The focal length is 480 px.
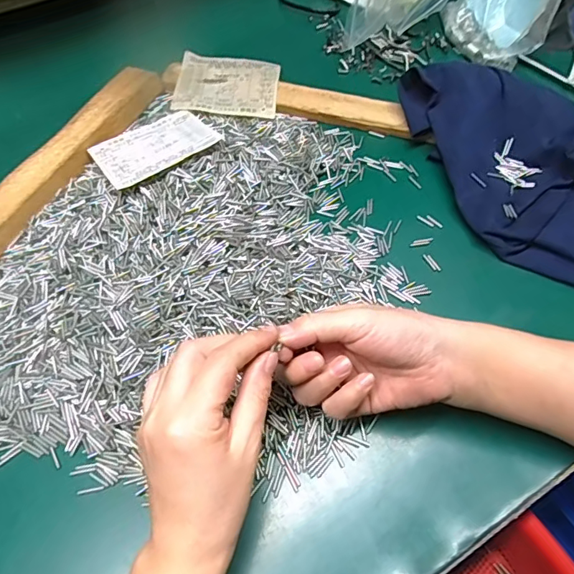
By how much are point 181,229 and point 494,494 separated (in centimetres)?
31.3

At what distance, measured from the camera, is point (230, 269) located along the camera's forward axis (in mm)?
389

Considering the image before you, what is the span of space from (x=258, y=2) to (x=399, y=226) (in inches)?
15.74

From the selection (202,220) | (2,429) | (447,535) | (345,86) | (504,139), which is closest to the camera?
(447,535)

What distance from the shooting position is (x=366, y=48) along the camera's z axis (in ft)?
1.847

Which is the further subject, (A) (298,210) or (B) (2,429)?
(A) (298,210)

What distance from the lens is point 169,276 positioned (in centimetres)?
39.2

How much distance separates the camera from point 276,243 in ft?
1.355

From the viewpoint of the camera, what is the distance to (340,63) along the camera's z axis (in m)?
0.554

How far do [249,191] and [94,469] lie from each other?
0.262 m

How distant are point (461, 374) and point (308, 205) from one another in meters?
0.218

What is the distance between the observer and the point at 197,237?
406 millimetres

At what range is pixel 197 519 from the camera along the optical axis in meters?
0.240

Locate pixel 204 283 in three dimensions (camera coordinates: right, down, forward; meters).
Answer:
(-0.067, -0.003, 0.385)

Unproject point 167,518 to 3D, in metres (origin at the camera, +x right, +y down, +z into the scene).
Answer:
(-0.061, 0.119, 0.245)

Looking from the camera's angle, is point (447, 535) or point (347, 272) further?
point (347, 272)

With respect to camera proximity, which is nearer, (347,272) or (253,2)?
(347,272)

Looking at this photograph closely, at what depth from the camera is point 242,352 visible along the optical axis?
260mm

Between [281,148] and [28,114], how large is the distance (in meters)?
0.294

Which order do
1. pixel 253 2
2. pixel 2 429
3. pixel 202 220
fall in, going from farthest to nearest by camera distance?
pixel 253 2
pixel 202 220
pixel 2 429

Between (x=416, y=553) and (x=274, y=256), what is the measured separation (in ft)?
0.778

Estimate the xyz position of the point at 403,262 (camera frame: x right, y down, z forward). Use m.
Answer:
(0.101, -0.021, 0.414)

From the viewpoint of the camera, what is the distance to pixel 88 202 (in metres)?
0.434
